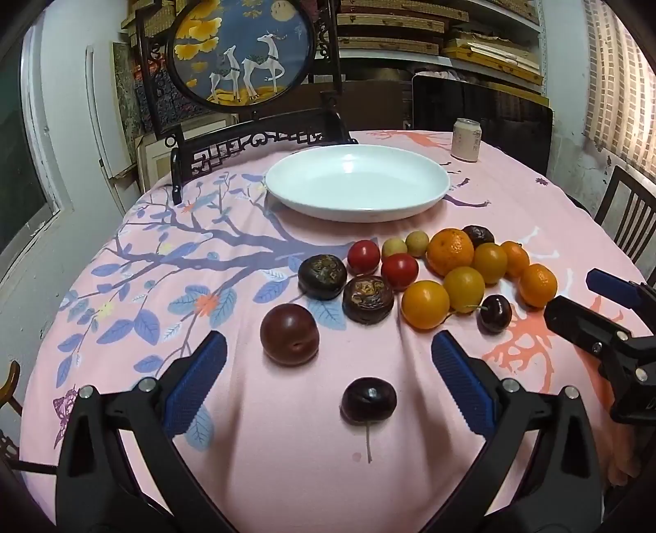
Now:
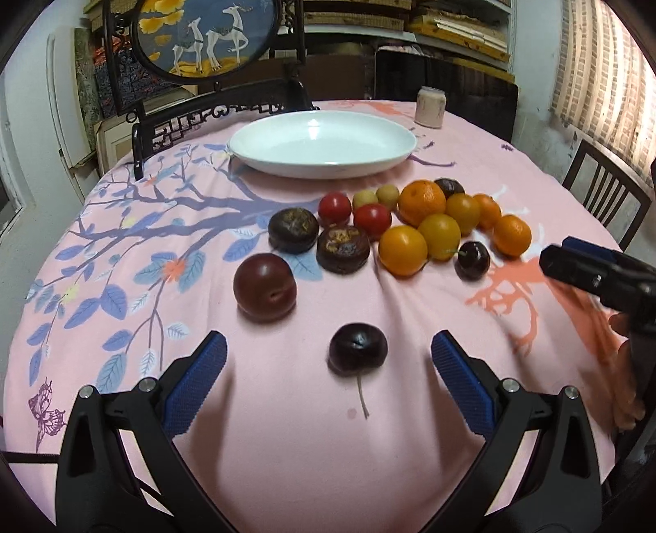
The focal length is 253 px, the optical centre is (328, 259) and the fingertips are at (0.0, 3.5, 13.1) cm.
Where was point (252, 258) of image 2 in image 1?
[279, 307]
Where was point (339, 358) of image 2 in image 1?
[350, 409]
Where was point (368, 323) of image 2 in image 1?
[381, 378]
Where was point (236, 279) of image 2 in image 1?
[263, 326]
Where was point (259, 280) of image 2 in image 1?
[284, 330]
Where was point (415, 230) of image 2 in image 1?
[439, 284]
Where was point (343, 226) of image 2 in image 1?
[370, 276]
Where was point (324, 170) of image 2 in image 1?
[356, 214]
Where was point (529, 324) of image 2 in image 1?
[542, 381]
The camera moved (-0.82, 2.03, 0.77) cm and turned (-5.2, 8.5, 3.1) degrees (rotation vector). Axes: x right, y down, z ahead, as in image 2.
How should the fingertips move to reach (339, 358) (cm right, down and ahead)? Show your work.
In image 1: (350, 409)
Lens distortion: too large to triangulate
Depth ≈ 12.1 cm
Right of the camera ≈ 0.6 cm
Down from the camera ≈ 5.0 cm
Offset = (right, down, depth) − fingertips = (0.6, 5.0, 12.1) − (0.0, 3.5, 13.1) = (0.6, 1.5, -1.0) cm
If I closed now, would that point be between the fingertips? maybe
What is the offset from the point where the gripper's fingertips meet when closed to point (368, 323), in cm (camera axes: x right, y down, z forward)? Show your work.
In image 1: (381, 378)
Lens distortion: too large to triangulate
Depth ≈ 15.5 cm
Right of the camera = (x − centre x) × depth ÷ focal length = (368 − 328) × 15.5 ÷ 253 = 2.5 cm
Down from the camera = (y − centre y) × depth ÷ focal length = (323 − 259) × 15.5 ÷ 253 = 3.9 cm
Offset = (right, down, depth) − fingertips = (2.5, 3.9, 15.5) − (0.0, 3.5, 13.1) = (2.5, 0.4, 2.4) cm
If I closed now, would that point be between the fingertips? no
